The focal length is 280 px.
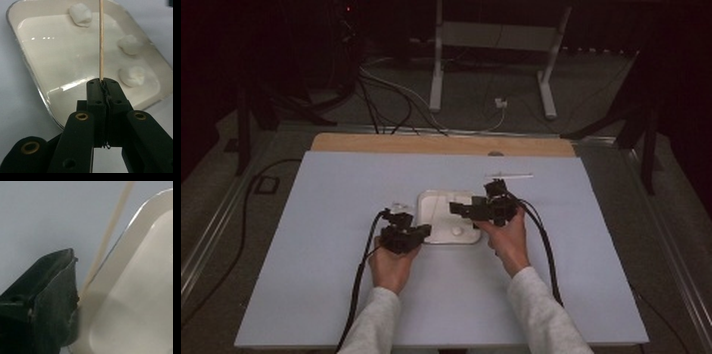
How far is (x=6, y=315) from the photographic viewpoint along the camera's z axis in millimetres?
70

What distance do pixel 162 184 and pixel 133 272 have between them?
9.4cm

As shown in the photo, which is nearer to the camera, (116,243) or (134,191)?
(116,243)

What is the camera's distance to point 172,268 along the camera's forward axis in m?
0.198

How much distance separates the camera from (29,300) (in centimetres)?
7.0

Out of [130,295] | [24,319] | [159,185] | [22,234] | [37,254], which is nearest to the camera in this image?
[24,319]

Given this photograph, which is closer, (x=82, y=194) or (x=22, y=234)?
(x=82, y=194)

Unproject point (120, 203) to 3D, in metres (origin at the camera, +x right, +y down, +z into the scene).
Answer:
(0.034, -0.064, 0.268)

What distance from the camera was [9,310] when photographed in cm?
7.0

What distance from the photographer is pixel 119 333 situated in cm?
20.0

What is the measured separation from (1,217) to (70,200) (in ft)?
0.378

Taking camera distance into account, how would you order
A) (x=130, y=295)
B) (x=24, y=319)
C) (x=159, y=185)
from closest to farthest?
1. (x=24, y=319)
2. (x=130, y=295)
3. (x=159, y=185)

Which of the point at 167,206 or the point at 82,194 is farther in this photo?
the point at 82,194

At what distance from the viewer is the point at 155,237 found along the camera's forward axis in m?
0.221

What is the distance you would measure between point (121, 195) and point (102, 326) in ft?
0.441

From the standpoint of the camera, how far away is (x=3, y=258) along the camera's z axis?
1.108ft

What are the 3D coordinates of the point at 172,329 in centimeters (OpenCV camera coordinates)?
(5.7, 4.1, 17.7)

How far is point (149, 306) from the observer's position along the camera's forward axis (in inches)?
7.66

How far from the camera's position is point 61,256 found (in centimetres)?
9.6

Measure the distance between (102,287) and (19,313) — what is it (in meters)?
0.152

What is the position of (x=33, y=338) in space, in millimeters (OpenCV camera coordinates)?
(-12, 17, 71)

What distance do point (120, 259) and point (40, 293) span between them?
15.2 cm

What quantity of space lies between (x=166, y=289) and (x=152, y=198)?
7.8 cm
